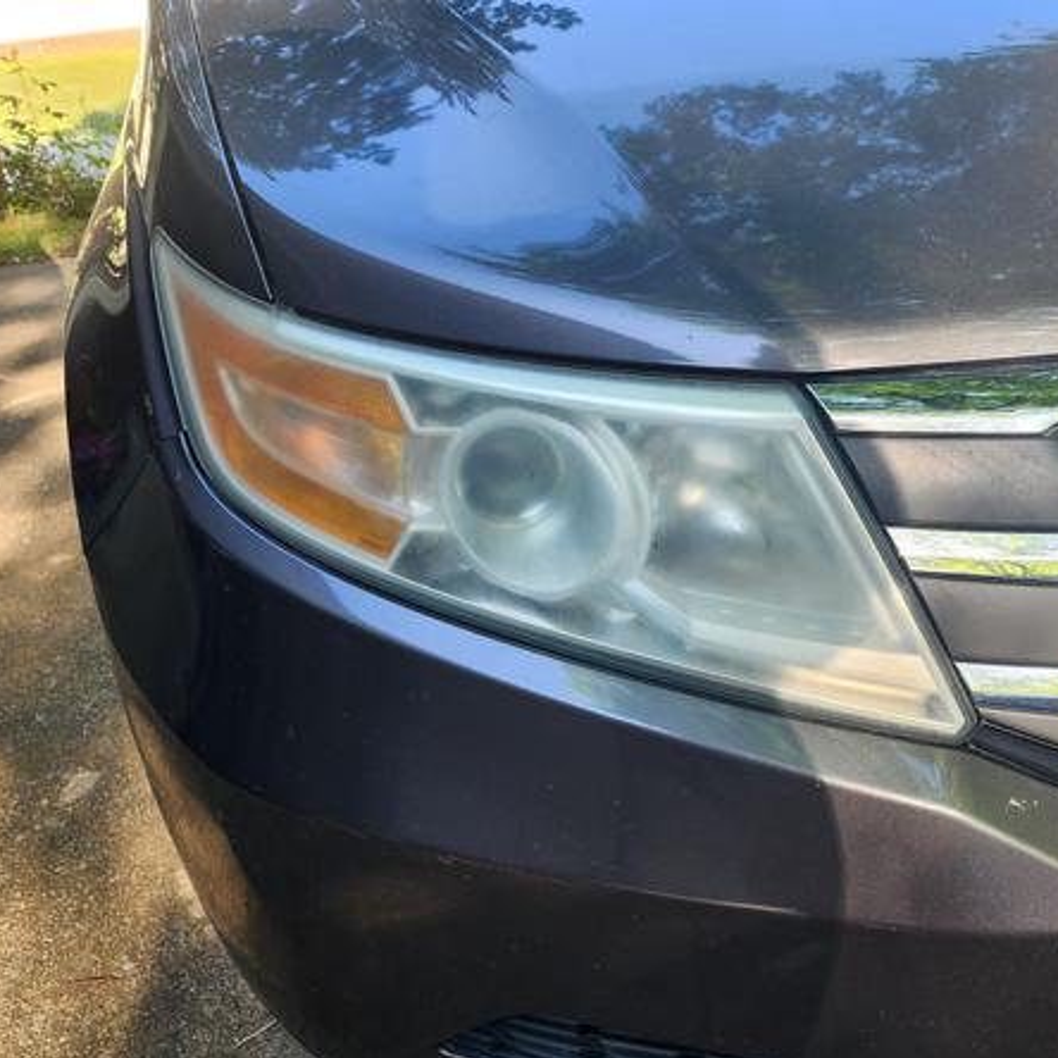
**Question:** Find the distance between the headlight lens at (563, 503) and the camera. (in feet) Round it.
**Answer:** 4 feet

